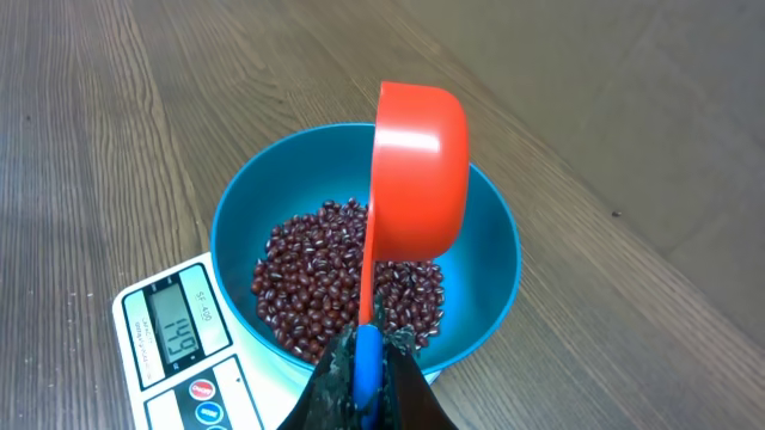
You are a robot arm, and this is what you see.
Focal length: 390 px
(1) What planar nudge makes the fingers point straight at the scale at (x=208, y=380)?
Solution: Jog 4.1 inches to the left and 4.6 inches down.
(2) Left or right: which way must the jaws travel to line up with the scoop?
Solution: Right, no doubt.
(3) Please say distance from gripper finger tip until the blue bowl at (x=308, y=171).
Solution: 7.7 inches away.
